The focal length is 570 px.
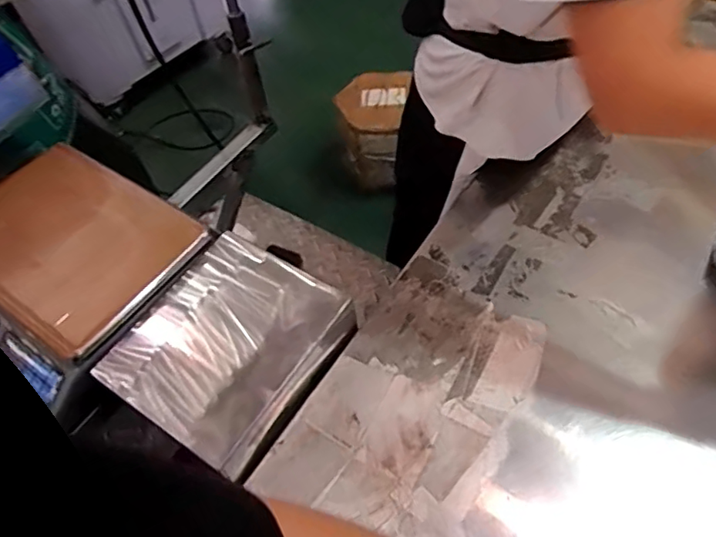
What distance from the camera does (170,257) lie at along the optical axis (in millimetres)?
687

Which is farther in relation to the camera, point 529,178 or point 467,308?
point 529,178

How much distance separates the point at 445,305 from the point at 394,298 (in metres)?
0.07

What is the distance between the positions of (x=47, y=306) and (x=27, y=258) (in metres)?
0.08

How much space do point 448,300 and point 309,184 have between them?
1191 millimetres

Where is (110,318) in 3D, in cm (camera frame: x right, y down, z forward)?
(-28.2, 5.7, 64.5)

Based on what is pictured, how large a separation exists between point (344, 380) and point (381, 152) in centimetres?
112.9

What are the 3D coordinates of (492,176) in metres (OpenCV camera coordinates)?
(0.200, -0.137, 0.847)

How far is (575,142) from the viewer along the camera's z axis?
87.2cm

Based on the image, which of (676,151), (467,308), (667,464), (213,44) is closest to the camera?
(667,464)

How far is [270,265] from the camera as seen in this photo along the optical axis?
2.271 feet

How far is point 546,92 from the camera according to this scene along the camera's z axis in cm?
71.6

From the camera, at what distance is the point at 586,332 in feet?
2.26

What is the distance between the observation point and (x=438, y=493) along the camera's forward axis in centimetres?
59.5

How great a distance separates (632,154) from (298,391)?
593 mm

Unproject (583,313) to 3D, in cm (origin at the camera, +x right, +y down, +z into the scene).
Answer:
(27.7, 5.6, 70.4)

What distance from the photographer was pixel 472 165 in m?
0.81

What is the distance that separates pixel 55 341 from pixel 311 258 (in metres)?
0.56

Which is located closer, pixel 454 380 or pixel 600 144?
pixel 454 380

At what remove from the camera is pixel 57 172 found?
2.475 feet

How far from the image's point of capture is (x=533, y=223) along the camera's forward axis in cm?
79.2

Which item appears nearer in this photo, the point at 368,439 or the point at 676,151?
the point at 368,439

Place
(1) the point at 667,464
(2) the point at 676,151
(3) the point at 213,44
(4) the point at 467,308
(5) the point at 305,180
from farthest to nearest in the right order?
1. (3) the point at 213,44
2. (5) the point at 305,180
3. (2) the point at 676,151
4. (4) the point at 467,308
5. (1) the point at 667,464
